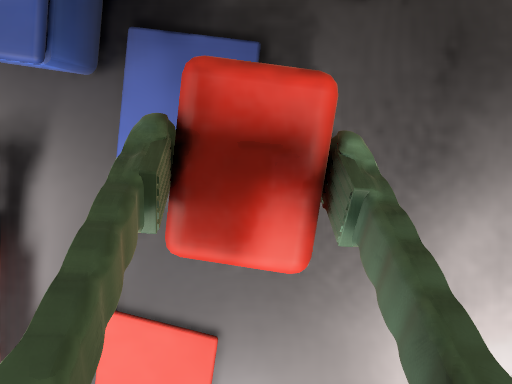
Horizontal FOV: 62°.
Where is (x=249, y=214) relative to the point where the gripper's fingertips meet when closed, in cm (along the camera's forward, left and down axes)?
(-1.4, 0.0, 2.1)

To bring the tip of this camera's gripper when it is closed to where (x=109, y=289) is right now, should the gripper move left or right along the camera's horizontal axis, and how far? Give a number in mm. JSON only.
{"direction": "left", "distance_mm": 34}

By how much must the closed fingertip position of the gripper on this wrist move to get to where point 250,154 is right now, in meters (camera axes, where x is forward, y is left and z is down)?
(-0.018, 0.000, -0.001)

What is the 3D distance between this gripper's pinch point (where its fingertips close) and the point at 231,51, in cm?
11.9

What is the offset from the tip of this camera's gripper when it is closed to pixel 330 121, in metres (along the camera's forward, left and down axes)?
(-0.018, -0.030, -0.013)

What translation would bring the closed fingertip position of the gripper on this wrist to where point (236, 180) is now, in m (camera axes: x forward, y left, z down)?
(-0.016, 0.005, 0.008)

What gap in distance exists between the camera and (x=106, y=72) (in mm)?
292

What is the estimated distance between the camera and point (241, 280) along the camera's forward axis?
0.293 m

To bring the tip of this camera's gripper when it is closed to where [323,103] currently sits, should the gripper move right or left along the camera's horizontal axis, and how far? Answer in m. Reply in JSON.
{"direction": "right", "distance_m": 0.027}

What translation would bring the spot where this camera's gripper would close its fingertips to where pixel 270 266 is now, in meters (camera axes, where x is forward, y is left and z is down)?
(-0.010, -0.008, 0.042)

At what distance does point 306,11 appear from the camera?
260 millimetres

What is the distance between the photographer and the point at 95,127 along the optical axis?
0.983 ft

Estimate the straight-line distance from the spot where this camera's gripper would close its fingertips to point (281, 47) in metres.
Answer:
0.119

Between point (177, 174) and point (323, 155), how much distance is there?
5.6cm

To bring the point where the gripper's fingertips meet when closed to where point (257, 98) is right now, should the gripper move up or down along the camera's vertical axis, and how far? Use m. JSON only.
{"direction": "up", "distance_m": 0.021}

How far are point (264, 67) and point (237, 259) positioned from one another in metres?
0.073

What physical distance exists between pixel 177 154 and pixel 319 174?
5.4 cm

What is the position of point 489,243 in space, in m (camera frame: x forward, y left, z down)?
(0.256, -0.140, 0.031)

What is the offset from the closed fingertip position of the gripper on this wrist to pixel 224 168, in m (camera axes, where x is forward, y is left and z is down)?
(-0.016, 0.009, 0.004)

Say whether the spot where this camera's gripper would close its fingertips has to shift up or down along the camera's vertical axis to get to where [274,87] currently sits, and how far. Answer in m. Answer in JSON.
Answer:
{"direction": "up", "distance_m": 0.025}
